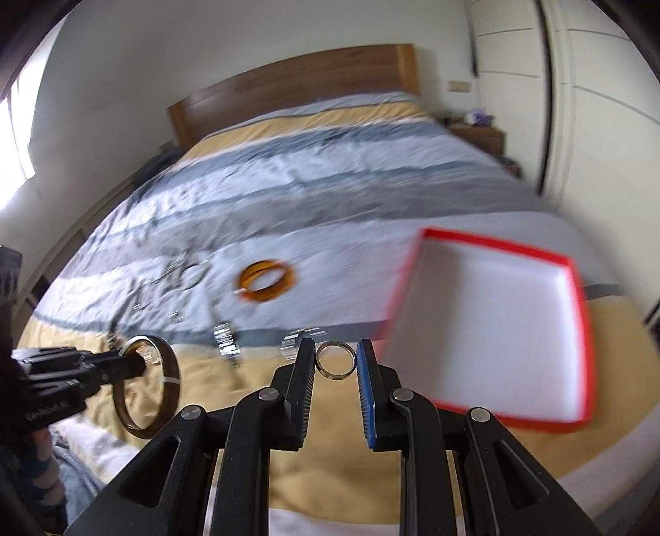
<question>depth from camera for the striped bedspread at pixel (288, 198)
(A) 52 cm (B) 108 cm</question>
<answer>(A)</answer>
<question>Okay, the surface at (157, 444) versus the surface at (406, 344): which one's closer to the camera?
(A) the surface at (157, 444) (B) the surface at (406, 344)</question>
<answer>(A)</answer>
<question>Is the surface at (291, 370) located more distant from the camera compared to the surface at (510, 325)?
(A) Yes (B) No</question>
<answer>(B)</answer>
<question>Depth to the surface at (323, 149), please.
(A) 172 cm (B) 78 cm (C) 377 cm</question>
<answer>(B)</answer>
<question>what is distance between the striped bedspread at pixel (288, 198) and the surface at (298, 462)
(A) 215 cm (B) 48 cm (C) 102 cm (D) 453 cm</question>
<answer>(B)</answer>
